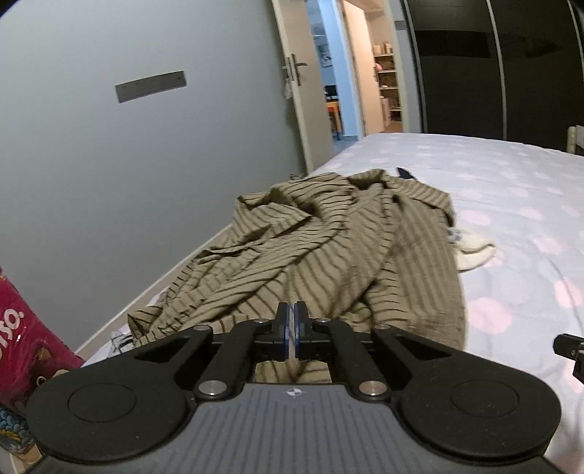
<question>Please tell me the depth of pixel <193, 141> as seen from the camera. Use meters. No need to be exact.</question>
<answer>1.32</answer>
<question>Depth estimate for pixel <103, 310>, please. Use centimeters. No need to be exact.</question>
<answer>103</answer>
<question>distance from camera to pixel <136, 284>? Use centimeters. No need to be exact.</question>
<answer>117</answer>
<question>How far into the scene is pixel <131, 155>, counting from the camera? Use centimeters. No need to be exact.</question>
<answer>105</answer>
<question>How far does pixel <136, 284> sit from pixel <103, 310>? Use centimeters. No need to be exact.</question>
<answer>22</answer>
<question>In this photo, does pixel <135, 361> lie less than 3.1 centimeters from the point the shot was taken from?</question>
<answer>No.</answer>
